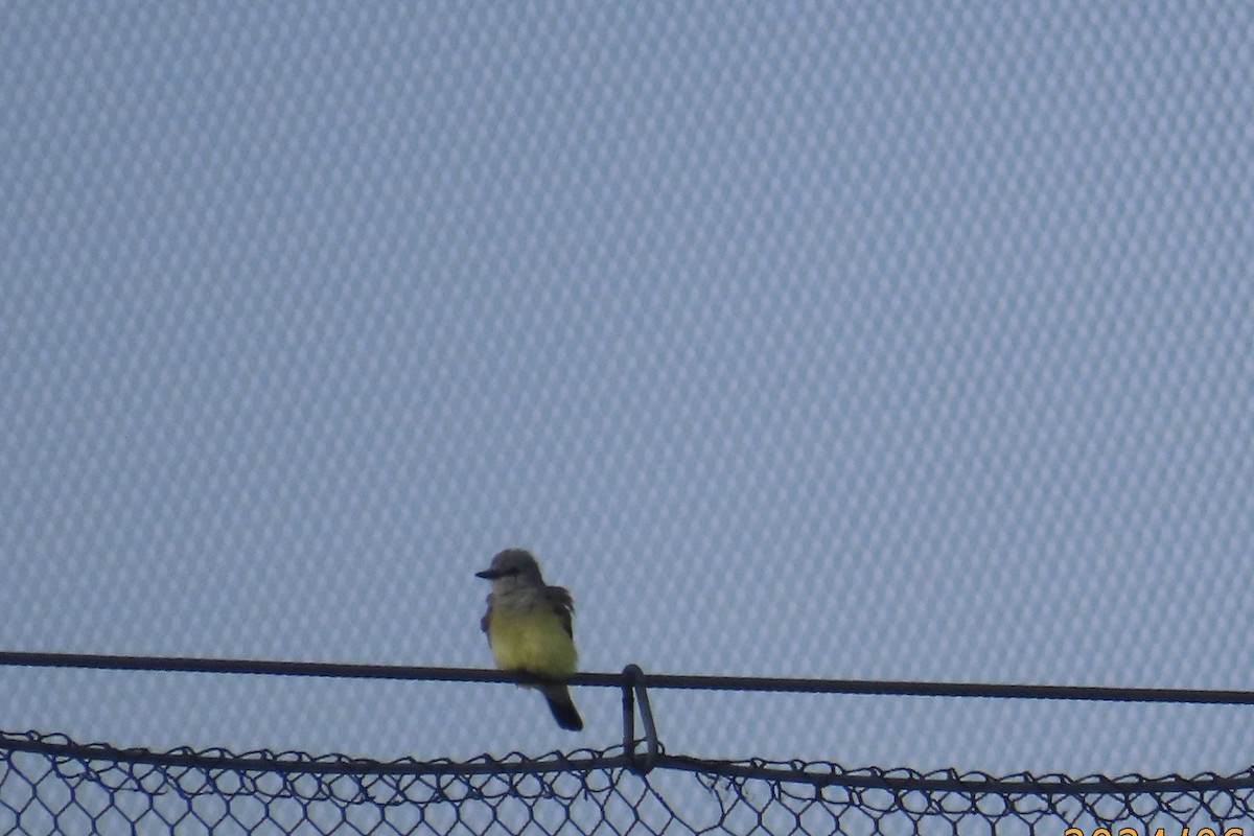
Along the camera's viewing axis, the western kingbird is 248 centimetres out.
The camera sees the spot at pixel 530,594 at a depth of 252 centimetres.
The camera is separated from the spot at pixel 537,614 by 249 centimetres.
